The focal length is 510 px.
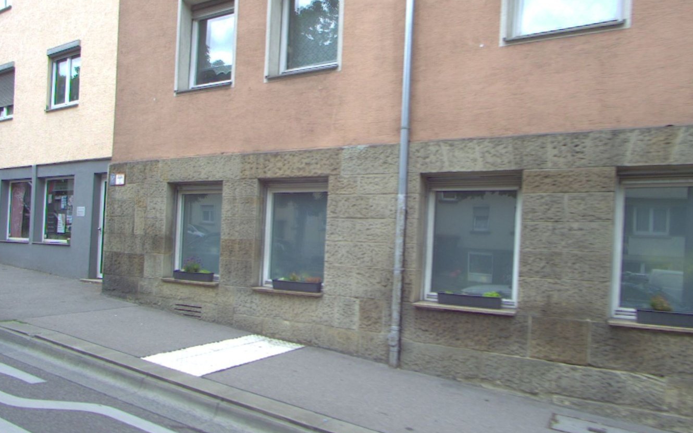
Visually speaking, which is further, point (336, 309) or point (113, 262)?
point (113, 262)

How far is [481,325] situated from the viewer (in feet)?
19.3

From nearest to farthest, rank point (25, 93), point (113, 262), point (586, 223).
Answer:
1. point (586, 223)
2. point (113, 262)
3. point (25, 93)

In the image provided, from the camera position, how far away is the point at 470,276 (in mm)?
6412

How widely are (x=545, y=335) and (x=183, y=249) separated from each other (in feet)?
19.1

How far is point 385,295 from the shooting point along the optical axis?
21.2ft

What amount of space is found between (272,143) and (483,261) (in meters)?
3.38

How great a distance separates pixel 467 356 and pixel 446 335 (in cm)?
33

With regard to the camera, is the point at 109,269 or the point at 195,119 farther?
the point at 109,269

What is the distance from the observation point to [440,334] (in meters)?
6.07

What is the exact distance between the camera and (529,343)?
220 inches

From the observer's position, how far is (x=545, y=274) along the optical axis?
18.3 ft

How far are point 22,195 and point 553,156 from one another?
12.7m

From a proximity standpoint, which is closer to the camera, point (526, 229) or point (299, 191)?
point (526, 229)

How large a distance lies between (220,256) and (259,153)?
1.63 metres

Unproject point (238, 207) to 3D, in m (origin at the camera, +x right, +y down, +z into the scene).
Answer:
(-1.61, -0.13, 7.68)

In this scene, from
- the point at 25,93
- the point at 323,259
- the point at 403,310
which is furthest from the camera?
the point at 25,93

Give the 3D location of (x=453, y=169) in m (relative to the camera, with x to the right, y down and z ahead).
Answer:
(1.26, -0.53, 6.21)

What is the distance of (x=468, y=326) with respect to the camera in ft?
19.4

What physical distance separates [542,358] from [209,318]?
4.78 meters

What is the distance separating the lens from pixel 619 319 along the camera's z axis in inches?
214

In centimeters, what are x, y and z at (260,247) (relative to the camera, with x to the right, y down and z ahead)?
(-128, 44, 757)

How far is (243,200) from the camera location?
7.66 meters
